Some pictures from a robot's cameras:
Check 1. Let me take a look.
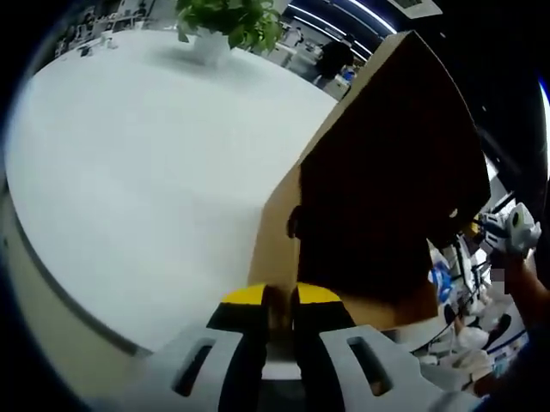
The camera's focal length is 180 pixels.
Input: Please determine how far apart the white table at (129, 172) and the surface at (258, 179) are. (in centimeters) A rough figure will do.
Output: Roughly 18cm.
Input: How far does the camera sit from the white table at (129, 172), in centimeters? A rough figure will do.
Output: 16cm or so.
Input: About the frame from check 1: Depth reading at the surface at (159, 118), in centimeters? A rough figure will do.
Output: Roughly 22cm from the viewpoint.
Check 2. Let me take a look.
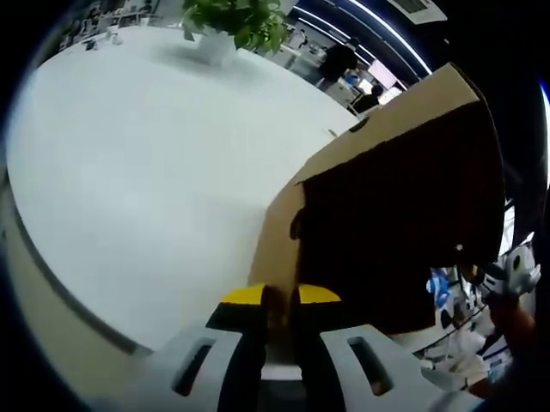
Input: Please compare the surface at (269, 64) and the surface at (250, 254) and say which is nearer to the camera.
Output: The surface at (250, 254) is closer to the camera.
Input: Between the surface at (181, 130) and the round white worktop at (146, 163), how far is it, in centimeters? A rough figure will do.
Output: Around 9cm, point to point.
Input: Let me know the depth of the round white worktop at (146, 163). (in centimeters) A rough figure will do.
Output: Estimated at 17cm.
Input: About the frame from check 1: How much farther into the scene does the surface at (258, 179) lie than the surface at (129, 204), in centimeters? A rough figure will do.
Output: 11cm more distance.
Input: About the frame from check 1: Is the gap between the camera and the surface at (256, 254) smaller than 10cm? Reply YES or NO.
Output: NO
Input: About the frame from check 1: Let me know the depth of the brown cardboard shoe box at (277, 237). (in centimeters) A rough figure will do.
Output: It's roughly 15cm from the lens.
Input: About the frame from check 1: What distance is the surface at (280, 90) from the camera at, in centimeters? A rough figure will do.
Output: Looks like 54cm.
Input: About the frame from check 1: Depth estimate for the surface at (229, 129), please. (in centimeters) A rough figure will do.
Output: 29cm from the camera.
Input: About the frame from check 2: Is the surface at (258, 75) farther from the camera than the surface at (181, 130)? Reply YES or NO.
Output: YES
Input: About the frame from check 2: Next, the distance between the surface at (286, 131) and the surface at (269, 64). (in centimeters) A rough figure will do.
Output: About 67cm apart.
